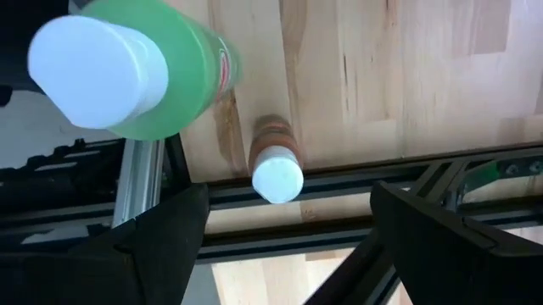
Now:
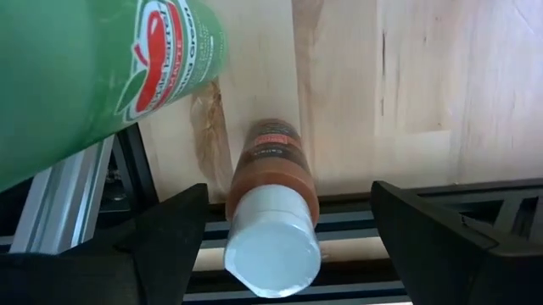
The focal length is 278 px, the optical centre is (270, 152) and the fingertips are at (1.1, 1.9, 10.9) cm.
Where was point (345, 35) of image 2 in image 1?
[319, 57]
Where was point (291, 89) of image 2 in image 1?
[284, 94]
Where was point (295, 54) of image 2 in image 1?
[286, 71]
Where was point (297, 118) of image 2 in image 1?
[289, 114]
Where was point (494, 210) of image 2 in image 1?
[422, 171]
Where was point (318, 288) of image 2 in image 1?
[309, 237]
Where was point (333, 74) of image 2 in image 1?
[312, 83]
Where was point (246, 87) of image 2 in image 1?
[254, 94]
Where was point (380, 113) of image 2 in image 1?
[346, 109]
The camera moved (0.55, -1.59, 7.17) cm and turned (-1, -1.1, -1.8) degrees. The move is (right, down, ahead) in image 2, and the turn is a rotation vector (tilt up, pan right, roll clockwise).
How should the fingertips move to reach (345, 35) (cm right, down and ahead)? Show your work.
In image 1: (319, 57)
Lens distortion: small
Without the rotation = (319, 57) rotated by (1, 1.1, 1.8) degrees = (328, 53)
Shift in y = 53 − 35 = 18 px
Pixels from centre = 53 − 152 = -99 px
Depth = (focal length × move down − pixels from centre × move ahead) ÷ shift = (278 × (-1.59) − (-99) × 7.17) ÷ 18 = (-442.02 − (-709.83)) ÷ 18 = 267.81 ÷ 18 = 14.9 cm
Right of the camera = (x − centre x) × depth ÷ focal length = (345 − 270) × 14.9 ÷ 278 = 4.0 cm
Down from the camera = (y − centre y) × depth ÷ focal length = (35 − 152) × 14.9 ÷ 278 = -6.3 cm
Offset = (right, down, depth) − fingertips = (4.0, -6.3, 14.9) − (1.1, 1.9, 10.9) = (2.9, -8.2, 4.0) cm
Between the fingers? no
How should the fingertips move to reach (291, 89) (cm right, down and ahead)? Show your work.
In image 1: (284, 94)
Lens distortion: small
Without the rotation = (284, 94) rotated by (1, 1.1, 1.8) degrees = (291, 89)
Shift in x = 291 − 291 = 0 px, too small to triangulate
Depth by eye ≈ 15.7 cm
Right of the camera = (x − centre x) × depth ÷ focal length = (291 − 270) × 15.7 ÷ 278 = 1.2 cm
Down from the camera = (y − centre y) × depth ÷ focal length = (89 − 152) × 15.7 ÷ 278 = -3.6 cm
Offset = (right, down, depth) − fingertips = (1.2, -3.6, 15.7) − (1.1, 1.9, 10.9) = (0.1, -5.5, 4.8) cm
Between the fingers? no
